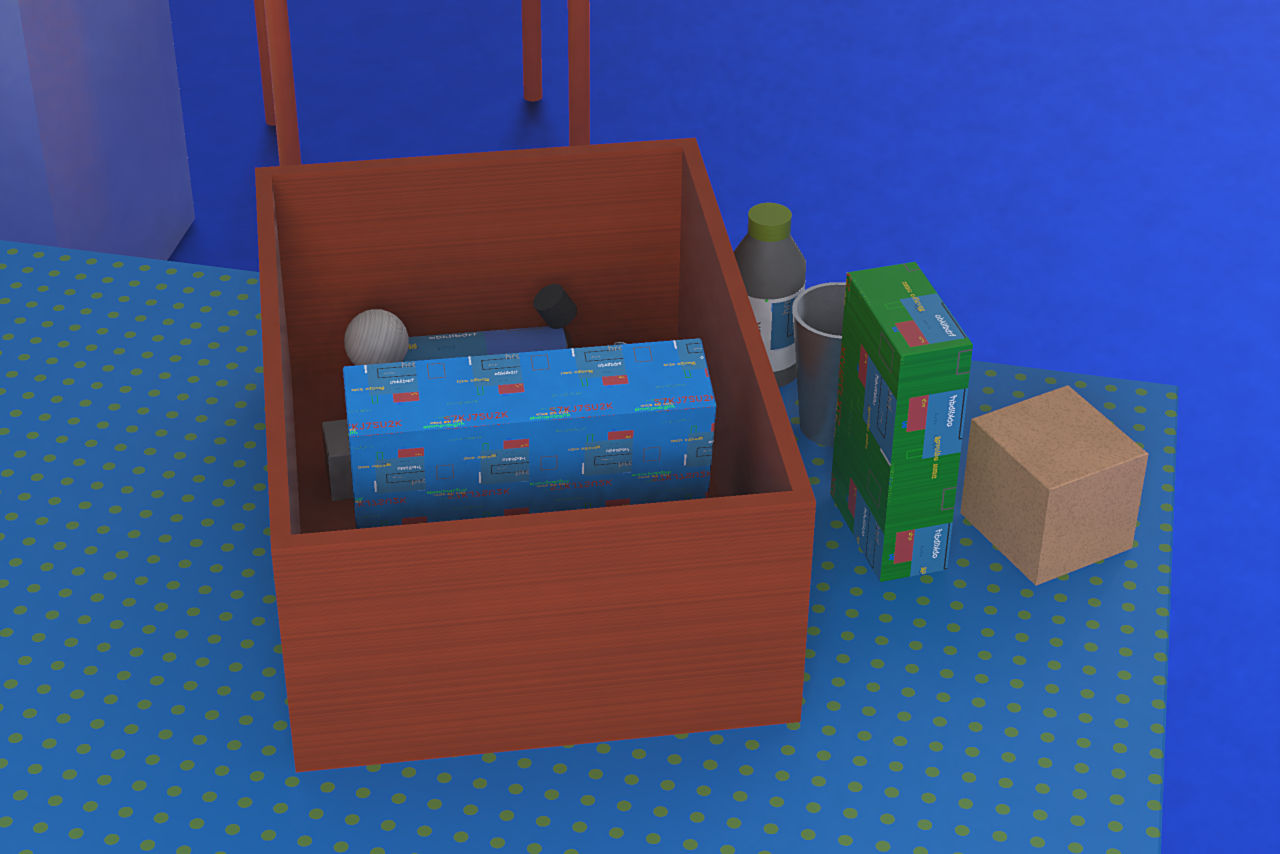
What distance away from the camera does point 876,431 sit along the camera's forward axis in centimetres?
148.2

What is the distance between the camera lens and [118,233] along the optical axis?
9.774ft

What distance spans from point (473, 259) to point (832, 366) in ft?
0.867

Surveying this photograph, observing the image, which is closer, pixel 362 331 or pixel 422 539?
pixel 422 539

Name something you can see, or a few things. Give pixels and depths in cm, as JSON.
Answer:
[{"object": "cap", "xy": [555, 306], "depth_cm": 161.1}, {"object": "box", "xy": [899, 419], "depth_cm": 144.6}]

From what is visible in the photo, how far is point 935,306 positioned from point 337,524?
1.368 ft

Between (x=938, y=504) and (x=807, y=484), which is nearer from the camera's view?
(x=807, y=484)

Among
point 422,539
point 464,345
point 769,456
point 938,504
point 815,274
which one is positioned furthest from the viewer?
point 815,274

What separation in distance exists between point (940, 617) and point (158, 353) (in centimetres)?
60.5

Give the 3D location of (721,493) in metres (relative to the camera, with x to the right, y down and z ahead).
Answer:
(0.054, 0.044, 1.581)

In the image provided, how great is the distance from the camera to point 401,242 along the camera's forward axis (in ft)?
5.371

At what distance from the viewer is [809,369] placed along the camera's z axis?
1.600 metres

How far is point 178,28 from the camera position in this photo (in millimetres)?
3684

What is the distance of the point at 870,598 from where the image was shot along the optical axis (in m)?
1.512

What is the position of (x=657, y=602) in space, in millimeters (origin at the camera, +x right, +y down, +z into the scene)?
(10, 99, 1348)

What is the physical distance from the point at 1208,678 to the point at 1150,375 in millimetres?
551

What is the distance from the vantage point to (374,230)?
1628mm

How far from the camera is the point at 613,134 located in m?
3.440
